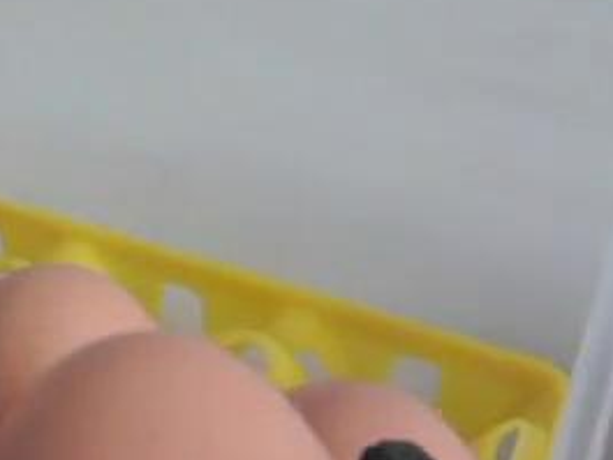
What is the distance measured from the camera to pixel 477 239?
26.8cm

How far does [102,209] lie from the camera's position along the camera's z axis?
27.4 cm

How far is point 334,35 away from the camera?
31.0cm

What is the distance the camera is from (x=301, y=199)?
0.275m

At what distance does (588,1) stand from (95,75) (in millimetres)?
132

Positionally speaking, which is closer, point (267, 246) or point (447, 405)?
point (447, 405)

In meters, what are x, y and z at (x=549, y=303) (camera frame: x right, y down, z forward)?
(0.051, 0.016, 0.257)

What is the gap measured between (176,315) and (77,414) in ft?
0.420

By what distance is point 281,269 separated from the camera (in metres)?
0.263

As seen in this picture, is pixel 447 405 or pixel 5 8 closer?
pixel 447 405

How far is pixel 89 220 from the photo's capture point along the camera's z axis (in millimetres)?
272

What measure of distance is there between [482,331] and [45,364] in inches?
4.77

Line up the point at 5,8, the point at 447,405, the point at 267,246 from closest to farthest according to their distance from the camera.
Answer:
the point at 447,405 → the point at 267,246 → the point at 5,8

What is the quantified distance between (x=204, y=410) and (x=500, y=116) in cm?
20.3

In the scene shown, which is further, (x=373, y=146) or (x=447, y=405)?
(x=373, y=146)

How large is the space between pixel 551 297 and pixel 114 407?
0.566 feet

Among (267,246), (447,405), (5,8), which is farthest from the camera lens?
(5,8)

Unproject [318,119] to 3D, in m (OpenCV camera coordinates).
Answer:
(0.003, -0.028, 0.292)

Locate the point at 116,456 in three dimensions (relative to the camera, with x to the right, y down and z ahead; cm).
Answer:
(-1.6, 1.9, 9.6)

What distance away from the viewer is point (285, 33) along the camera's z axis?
312 mm

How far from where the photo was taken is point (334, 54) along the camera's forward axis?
1.004 feet

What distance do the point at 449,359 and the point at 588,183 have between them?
0.091m

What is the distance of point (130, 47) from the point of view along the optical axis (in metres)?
0.310
